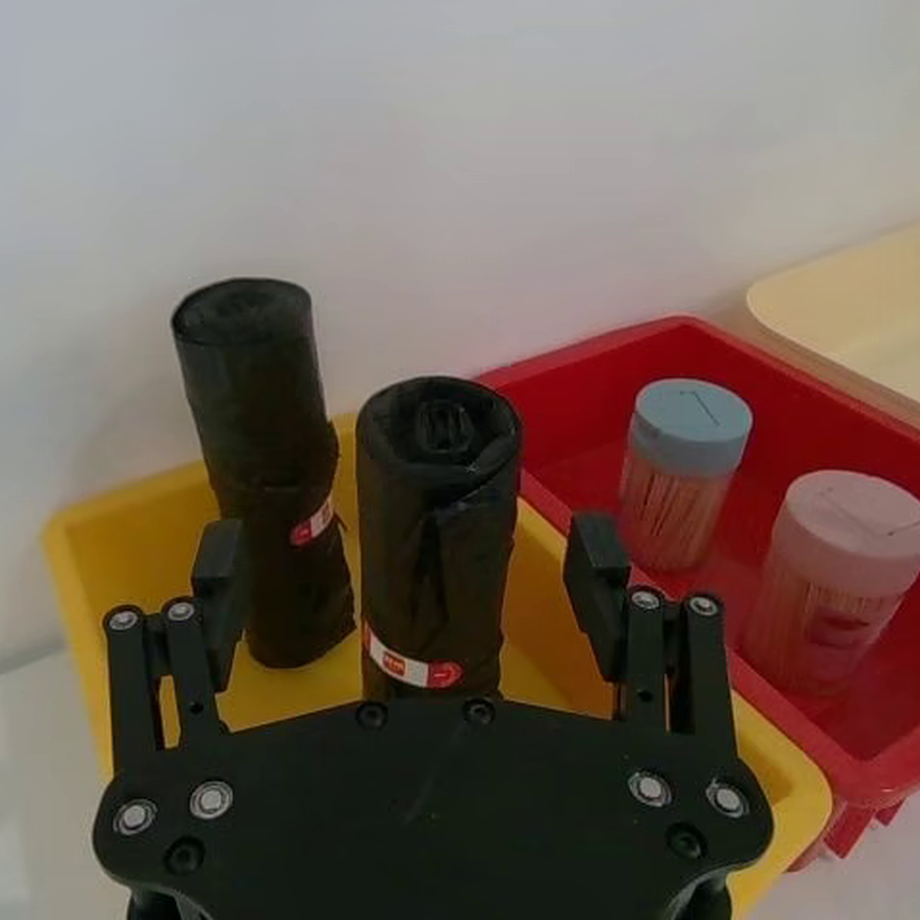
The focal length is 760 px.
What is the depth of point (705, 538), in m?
0.36
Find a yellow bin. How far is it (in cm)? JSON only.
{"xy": [81, 548], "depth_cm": 31.6}
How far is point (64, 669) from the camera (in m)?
0.33
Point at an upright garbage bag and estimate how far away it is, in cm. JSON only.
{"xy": [435, 479], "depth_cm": 17.6}
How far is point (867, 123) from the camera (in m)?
0.46
